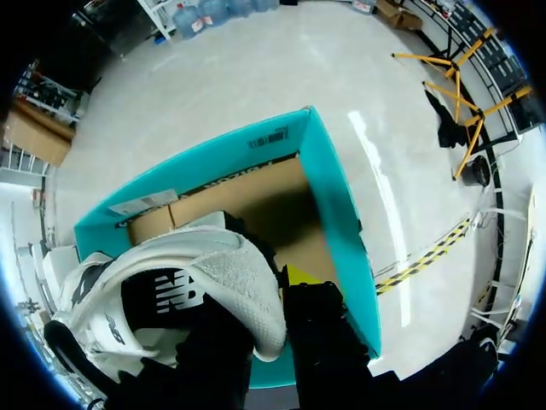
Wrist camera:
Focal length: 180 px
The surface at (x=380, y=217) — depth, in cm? about 102.6 cm
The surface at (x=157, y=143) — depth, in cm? about 115.3 cm
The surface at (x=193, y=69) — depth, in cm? about 116.9 cm
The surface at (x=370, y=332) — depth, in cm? about 15.1 cm
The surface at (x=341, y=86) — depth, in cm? about 107.5 cm
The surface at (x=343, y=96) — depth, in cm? about 107.2 cm
